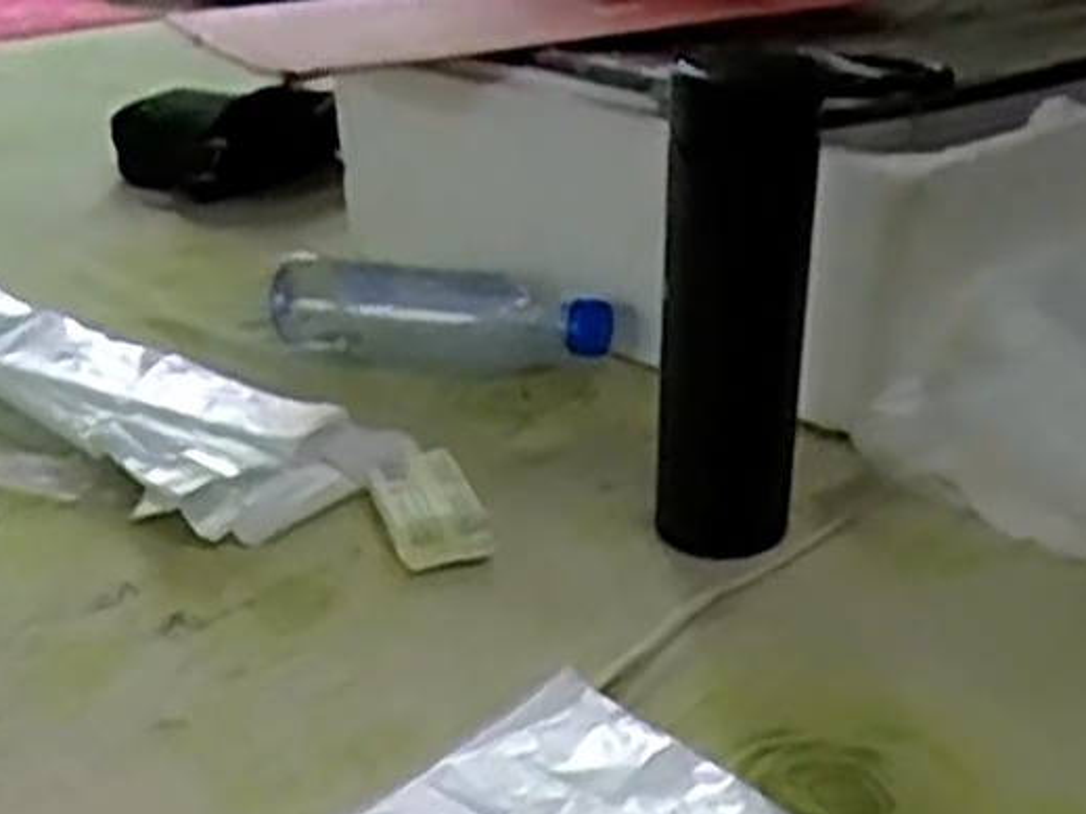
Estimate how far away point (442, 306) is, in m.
0.922
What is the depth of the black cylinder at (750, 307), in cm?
68.9
